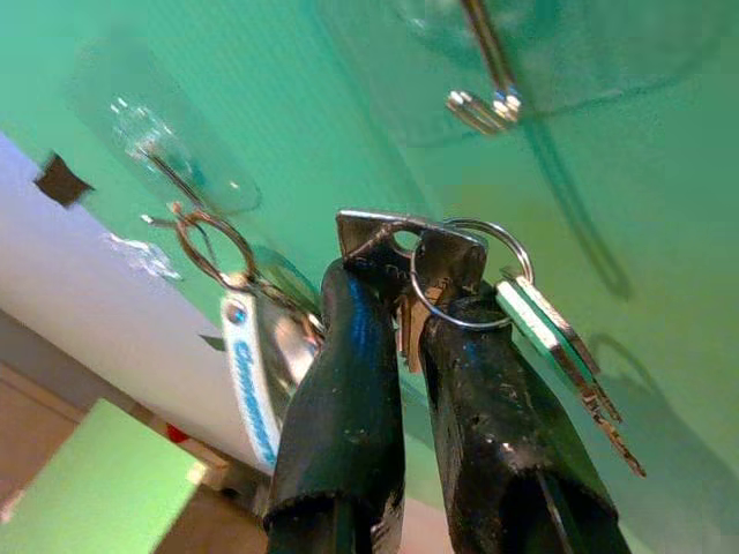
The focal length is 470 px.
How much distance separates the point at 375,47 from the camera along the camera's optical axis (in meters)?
0.086

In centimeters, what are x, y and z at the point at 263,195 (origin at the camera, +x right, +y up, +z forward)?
(-3.0, 2.2, 13.5)

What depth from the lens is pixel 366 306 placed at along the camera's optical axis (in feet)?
0.277

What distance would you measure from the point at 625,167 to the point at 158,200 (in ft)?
0.481

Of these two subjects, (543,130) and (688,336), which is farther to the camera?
(688,336)

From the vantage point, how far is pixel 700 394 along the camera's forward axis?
116 millimetres

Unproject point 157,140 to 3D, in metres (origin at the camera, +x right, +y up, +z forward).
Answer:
(-0.062, 0.039, 0.138)

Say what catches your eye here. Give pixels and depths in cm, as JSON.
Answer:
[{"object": "hook", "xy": [499, 77], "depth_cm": 8.0}]

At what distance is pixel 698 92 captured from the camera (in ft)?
0.226

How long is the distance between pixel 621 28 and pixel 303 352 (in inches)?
4.98

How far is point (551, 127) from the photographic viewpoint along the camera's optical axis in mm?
83

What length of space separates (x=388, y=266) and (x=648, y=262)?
0.054 m

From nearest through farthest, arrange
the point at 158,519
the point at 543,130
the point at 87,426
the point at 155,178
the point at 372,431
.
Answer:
the point at 372,431, the point at 543,130, the point at 155,178, the point at 158,519, the point at 87,426

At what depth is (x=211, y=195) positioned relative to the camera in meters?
0.147

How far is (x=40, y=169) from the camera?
20.1 centimetres

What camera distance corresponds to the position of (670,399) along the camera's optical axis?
0.401ft

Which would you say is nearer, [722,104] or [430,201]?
[722,104]

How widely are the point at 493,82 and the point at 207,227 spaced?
0.106 meters
